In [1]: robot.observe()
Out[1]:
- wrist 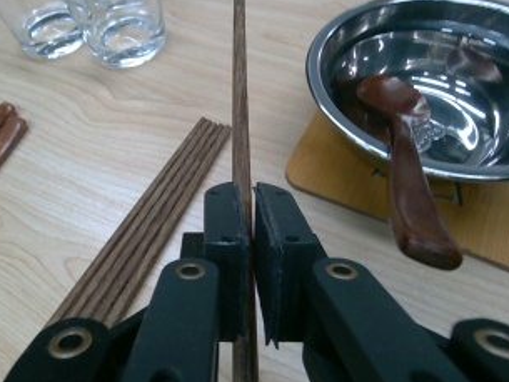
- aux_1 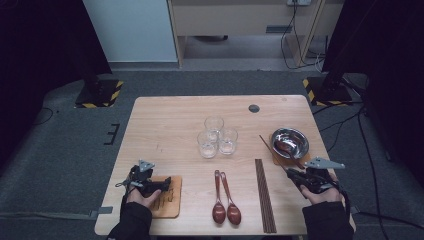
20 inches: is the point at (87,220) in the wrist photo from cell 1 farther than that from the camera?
no
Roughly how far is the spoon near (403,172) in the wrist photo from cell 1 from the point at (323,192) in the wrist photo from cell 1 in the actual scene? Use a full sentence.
The Euclidean distance from the spoon near (403,172) in the wrist photo from cell 1 to the point at (323,192) in the wrist photo from cell 1 measures 2.9 inches.
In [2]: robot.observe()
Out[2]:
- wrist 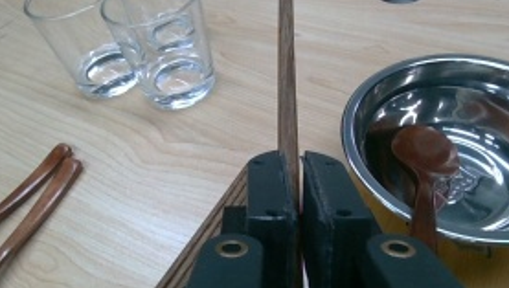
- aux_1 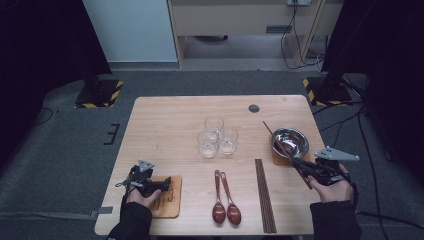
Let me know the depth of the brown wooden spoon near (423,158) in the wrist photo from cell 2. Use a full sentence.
The brown wooden spoon near (423,158) in the wrist photo from cell 2 sits 9.4 inches from the camera.
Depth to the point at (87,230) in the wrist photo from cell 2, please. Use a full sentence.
The depth of the point at (87,230) in the wrist photo from cell 2 is 10.6 inches.
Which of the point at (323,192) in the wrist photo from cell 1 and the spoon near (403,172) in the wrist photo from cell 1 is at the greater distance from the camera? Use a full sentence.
Of the point at (323,192) in the wrist photo from cell 1 and the spoon near (403,172) in the wrist photo from cell 1, the one sitting further away is the point at (323,192) in the wrist photo from cell 1.
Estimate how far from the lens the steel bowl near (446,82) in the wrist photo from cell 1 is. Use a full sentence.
From where the picture was taken, the steel bowl near (446,82) in the wrist photo from cell 1 is about 9.3 inches away.
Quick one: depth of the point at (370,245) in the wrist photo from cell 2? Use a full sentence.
The range from the camera to the point at (370,245) in the wrist photo from cell 2 is 2.8 inches.
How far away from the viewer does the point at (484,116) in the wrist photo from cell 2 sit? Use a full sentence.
The camera sees the point at (484,116) in the wrist photo from cell 2 at a depth of 10.1 inches.
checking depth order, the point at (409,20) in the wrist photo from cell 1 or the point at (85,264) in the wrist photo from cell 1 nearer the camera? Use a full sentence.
When the point at (409,20) in the wrist photo from cell 1 and the point at (85,264) in the wrist photo from cell 1 are compared by distance to the camera, the closer is the point at (85,264) in the wrist photo from cell 1.
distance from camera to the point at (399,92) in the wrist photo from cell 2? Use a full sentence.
The distance from the camera to the point at (399,92) in the wrist photo from cell 2 is 10.3 inches.
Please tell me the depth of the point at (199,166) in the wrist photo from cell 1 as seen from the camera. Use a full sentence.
Along the camera's viewing axis, the point at (199,166) in the wrist photo from cell 1 is 8.7 inches out.
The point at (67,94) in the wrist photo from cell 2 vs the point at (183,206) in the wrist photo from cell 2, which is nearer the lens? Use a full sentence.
Between the point at (183,206) in the wrist photo from cell 2 and the point at (67,94) in the wrist photo from cell 2, the nearer to the camera turns out to be the point at (183,206) in the wrist photo from cell 2.
